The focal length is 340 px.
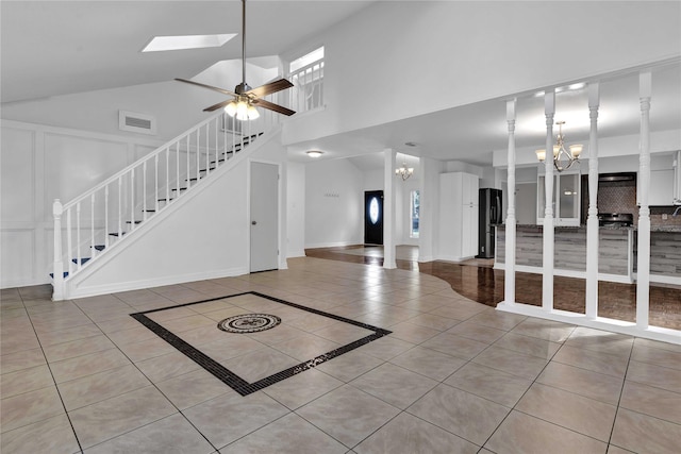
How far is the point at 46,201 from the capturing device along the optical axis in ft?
18.2

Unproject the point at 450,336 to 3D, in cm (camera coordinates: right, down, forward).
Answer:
(104, 103, 321)

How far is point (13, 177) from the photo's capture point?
526 cm

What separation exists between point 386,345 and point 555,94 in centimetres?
362

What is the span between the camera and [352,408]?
202 cm

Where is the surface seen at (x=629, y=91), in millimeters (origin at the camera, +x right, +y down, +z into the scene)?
(3594, -1681, 4227)

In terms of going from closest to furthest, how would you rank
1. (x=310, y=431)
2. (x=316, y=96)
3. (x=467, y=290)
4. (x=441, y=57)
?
1. (x=310, y=431)
2. (x=441, y=57)
3. (x=467, y=290)
4. (x=316, y=96)

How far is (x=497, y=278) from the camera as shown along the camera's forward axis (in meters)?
6.28

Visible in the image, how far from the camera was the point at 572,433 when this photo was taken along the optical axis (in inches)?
70.7

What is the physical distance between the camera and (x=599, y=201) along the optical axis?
8.43m

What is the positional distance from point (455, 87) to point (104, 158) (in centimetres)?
602

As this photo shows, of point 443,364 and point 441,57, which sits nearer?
point 443,364

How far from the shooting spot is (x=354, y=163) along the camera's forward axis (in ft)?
41.9

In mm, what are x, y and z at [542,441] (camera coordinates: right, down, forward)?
(1024, 1092, 1726)

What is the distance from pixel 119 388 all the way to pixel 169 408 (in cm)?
50

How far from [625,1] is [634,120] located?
3317 mm

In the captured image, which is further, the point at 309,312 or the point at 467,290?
the point at 467,290

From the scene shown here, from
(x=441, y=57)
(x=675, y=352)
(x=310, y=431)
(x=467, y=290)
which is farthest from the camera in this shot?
(x=467, y=290)

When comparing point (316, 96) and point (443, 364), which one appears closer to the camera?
point (443, 364)

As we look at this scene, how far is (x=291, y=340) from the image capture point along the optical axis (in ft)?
10.2

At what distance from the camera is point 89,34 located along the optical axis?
11.5 ft

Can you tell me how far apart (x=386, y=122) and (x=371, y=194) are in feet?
26.6

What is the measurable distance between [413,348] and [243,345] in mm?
1492
